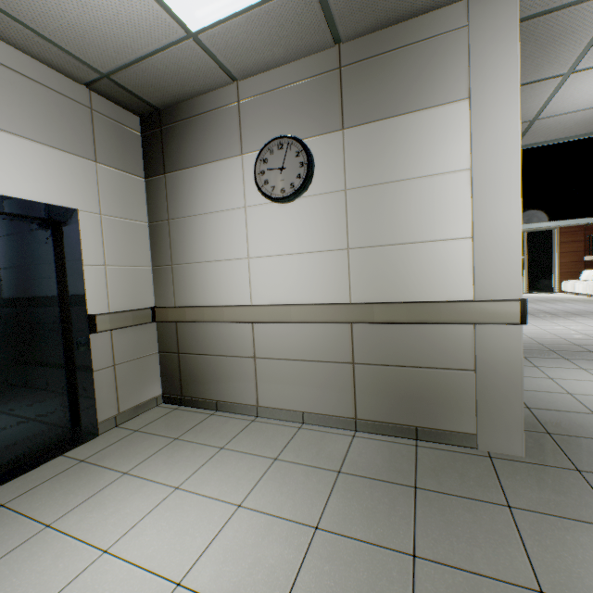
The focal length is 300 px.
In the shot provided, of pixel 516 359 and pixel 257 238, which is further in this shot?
pixel 257 238

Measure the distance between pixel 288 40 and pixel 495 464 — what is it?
11.7ft

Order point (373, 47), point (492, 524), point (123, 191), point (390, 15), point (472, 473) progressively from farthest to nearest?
point (123, 191)
point (373, 47)
point (390, 15)
point (472, 473)
point (492, 524)

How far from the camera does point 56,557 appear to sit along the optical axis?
1.54 metres

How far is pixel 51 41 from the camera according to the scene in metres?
2.28

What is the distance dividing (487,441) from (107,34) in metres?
4.20

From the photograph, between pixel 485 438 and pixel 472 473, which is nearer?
pixel 472 473

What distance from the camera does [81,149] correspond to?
275 cm

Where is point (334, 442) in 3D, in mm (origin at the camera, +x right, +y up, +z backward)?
(321, -1217, -2473)

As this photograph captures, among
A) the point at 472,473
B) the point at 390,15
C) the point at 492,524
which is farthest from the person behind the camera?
the point at 390,15

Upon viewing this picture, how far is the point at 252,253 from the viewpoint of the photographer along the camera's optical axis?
292cm

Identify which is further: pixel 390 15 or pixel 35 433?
pixel 35 433

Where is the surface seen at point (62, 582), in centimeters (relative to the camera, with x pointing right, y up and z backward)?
(-111, -135, -141)

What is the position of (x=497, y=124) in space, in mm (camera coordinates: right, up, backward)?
(1401, 1200, -2070)

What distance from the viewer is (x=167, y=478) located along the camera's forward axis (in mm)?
2125

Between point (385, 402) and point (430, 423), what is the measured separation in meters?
0.37

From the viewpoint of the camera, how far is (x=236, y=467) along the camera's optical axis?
2.21 m

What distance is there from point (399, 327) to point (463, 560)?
1.44m

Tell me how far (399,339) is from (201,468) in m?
1.83

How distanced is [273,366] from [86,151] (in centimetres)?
271

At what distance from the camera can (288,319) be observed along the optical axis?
9.07 feet

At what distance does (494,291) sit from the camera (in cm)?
215

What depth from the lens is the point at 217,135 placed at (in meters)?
2.98
